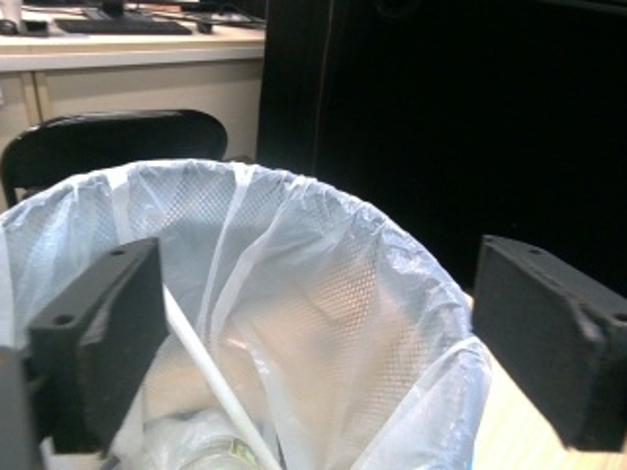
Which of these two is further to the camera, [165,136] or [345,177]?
[345,177]

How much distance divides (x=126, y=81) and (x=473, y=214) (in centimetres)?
120.8

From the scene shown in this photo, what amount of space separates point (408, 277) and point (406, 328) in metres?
0.028

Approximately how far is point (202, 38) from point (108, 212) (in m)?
1.509

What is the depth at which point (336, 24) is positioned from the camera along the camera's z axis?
54.60 inches

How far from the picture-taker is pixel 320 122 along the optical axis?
1583 mm

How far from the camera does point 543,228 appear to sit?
48.89 inches

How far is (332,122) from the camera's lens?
1561mm

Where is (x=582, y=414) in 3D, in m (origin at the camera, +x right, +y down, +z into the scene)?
(0.043, 0.029, 0.072)

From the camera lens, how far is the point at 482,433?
0.470 metres

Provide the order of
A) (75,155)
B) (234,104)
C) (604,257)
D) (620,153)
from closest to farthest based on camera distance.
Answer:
(75,155), (620,153), (604,257), (234,104)

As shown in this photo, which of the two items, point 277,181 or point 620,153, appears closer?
point 277,181

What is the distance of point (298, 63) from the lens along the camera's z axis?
1.403 m

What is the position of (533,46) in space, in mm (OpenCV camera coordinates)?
(556, -480, 1122)

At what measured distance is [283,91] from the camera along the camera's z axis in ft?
4.719

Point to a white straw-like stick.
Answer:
[208,371]

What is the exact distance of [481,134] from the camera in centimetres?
127.0

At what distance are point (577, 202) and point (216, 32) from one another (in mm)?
1414
